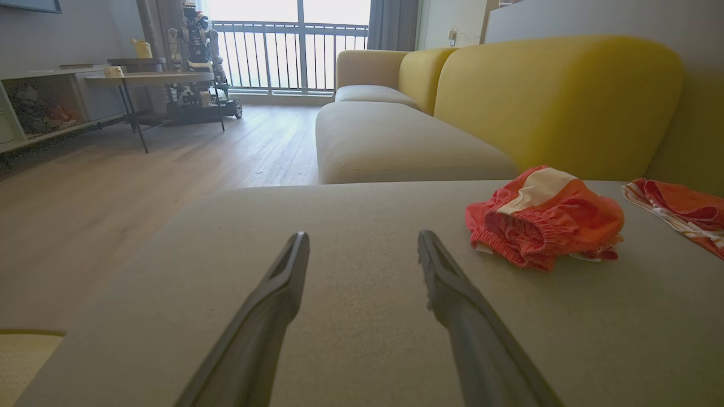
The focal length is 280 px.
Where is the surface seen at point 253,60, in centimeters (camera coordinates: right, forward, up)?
(-149.0, 373.0, 212.4)

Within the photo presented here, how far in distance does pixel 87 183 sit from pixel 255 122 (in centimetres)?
160.0

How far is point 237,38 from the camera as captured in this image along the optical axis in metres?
3.600

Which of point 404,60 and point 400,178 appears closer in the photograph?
point 400,178

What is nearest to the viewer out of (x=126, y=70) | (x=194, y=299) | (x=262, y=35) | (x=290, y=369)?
(x=290, y=369)

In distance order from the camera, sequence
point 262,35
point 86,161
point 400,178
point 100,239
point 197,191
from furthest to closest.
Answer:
point 262,35 → point 86,161 → point 197,191 → point 100,239 → point 400,178

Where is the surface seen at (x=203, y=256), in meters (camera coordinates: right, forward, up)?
(-0.187, 0.324, -0.049)

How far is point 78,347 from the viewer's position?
0.749 ft

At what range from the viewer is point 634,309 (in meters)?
0.264

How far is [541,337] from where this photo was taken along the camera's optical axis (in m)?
0.238

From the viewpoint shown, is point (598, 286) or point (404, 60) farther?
point (404, 60)

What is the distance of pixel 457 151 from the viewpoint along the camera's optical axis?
0.807 m

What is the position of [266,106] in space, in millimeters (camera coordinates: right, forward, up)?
(-1257, 3603, 1433)

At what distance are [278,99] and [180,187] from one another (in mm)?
2812

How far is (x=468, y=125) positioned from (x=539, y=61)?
44.1 centimetres

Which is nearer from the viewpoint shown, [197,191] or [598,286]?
[598,286]

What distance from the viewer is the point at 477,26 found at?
1828 mm

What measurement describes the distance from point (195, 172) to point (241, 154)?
1.229 feet

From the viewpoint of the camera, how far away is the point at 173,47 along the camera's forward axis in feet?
7.918

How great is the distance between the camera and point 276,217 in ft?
1.313

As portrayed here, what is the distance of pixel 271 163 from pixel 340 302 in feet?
5.409

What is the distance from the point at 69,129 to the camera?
1.739 m

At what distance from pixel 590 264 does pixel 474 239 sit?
14.0 centimetres
